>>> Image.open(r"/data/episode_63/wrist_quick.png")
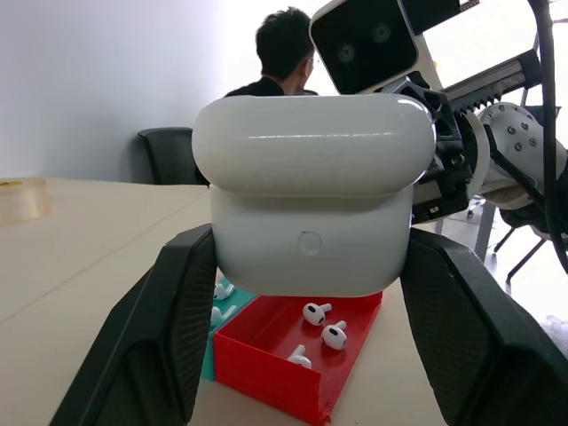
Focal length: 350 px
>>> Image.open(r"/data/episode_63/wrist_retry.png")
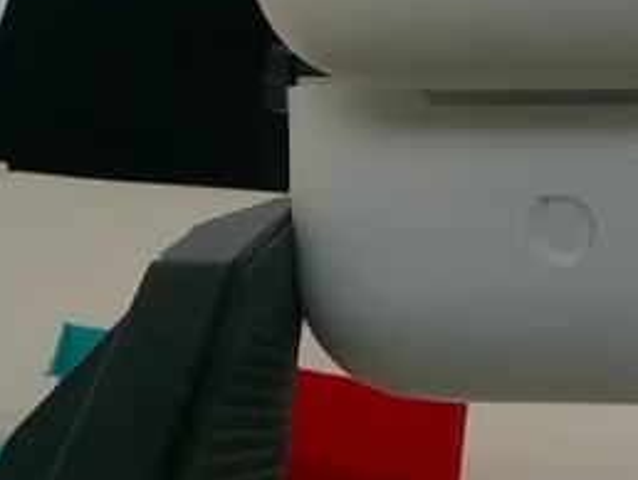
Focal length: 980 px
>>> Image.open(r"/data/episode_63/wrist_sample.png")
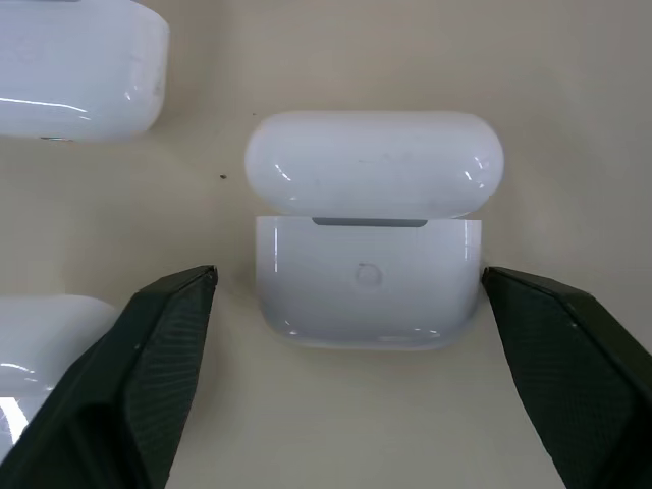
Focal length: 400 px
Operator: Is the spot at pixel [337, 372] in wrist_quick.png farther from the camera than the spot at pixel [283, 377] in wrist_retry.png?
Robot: Yes
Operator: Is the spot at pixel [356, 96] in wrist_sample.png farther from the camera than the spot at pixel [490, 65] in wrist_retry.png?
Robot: Yes
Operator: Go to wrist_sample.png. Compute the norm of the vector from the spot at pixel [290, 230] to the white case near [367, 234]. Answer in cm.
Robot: 1.7
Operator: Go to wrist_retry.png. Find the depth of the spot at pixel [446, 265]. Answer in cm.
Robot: 8.6
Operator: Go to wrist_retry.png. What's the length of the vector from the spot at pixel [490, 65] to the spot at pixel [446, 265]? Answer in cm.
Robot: 1.9
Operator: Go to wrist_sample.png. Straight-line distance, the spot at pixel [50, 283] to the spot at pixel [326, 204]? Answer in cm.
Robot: 8.3
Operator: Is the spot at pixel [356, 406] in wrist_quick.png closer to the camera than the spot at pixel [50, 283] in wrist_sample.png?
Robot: No
